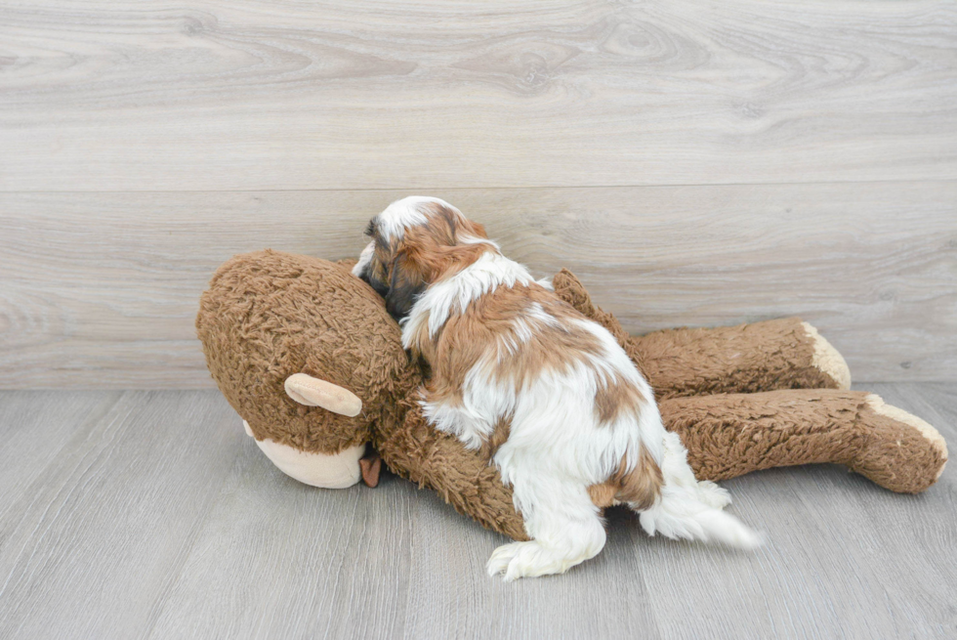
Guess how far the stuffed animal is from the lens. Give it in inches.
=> 27.0 inches
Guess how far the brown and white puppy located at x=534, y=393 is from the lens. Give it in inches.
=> 24.8 inches
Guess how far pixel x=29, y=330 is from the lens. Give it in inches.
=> 35.0 inches
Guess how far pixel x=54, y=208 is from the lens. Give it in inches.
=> 32.6 inches
